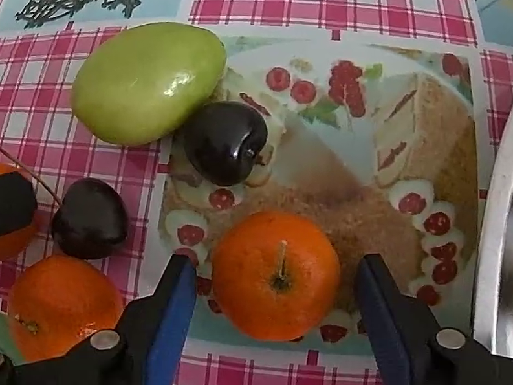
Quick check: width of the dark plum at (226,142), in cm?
2.6 centimetres.
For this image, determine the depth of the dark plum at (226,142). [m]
0.122 metres.
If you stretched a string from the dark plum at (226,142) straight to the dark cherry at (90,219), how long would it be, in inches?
2.0 inches.
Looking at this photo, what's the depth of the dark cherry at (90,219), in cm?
11.9 centimetres.
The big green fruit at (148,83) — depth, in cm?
11.8 centimetres.
